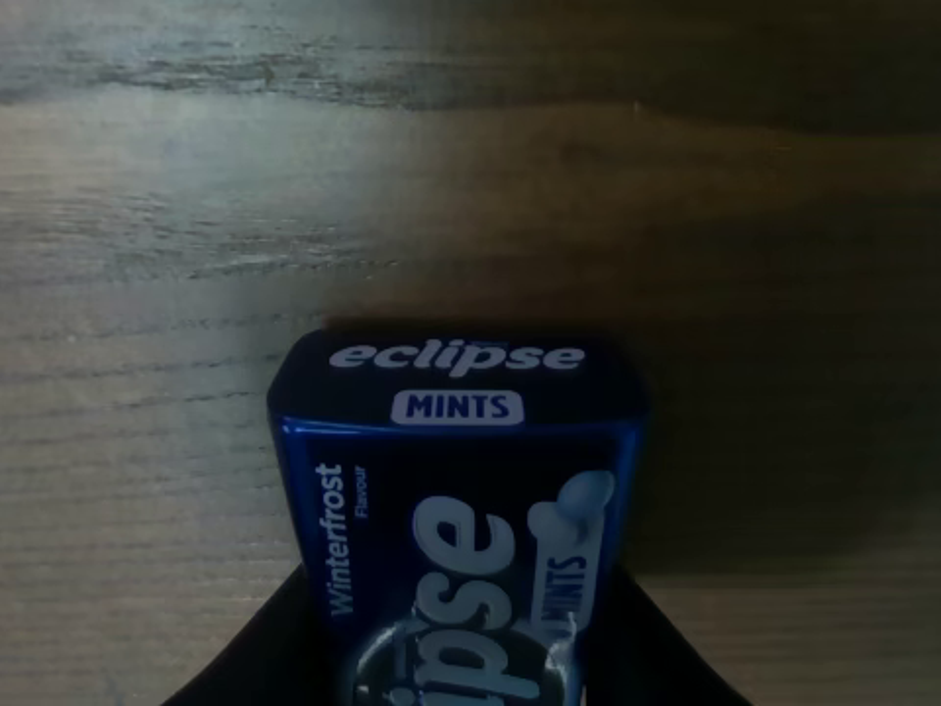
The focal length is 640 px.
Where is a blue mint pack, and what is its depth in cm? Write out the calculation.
Position in the image: (459, 434)
Edge pixels: (293, 516), (624, 516)
Apparent size = 624 - 293 = 331 px
Actual size ≈ 3.5 cm
Depth = focal length × actual size / apparent size = 640 × 3.5 / 331 = 6.8 cm
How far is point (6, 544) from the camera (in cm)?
9.9
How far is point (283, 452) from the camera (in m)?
0.07
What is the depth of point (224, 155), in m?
0.07
